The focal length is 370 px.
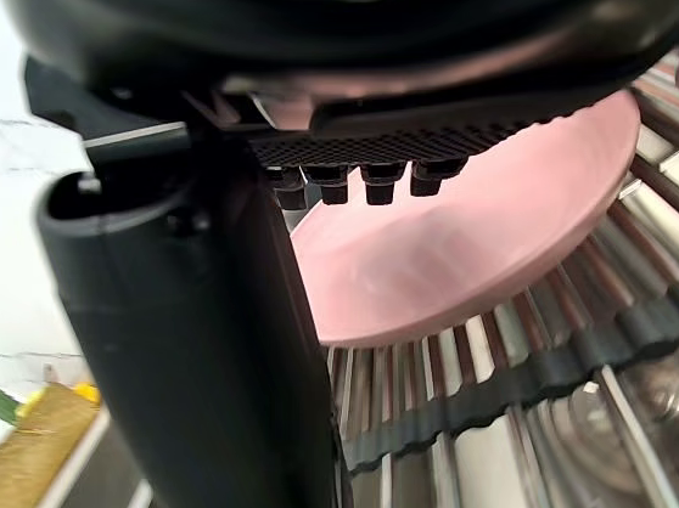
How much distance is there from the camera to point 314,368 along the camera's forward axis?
0.072 m

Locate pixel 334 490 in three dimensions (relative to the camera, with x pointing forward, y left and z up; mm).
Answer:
(77, 1, -51)

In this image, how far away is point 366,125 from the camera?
0.061 m

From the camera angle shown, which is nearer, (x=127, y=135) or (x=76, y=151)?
(x=127, y=135)

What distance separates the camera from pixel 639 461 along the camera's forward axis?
0.309ft

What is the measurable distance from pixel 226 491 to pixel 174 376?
0.081 feet

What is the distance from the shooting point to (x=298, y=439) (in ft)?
0.215

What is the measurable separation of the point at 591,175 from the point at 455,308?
5.8 cm

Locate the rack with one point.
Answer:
(508, 388)

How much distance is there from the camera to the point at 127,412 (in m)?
0.054

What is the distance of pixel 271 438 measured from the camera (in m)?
0.061

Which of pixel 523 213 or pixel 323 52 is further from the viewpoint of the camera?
pixel 523 213

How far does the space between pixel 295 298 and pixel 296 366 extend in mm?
12

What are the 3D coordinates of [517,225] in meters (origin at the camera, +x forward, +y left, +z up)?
(0.116, -0.057, 0.009)

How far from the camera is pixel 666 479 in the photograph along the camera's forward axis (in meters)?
0.088

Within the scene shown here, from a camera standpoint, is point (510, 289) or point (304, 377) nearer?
point (304, 377)

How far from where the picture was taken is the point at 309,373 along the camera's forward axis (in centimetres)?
7.0

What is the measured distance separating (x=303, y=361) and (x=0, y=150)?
61.8cm
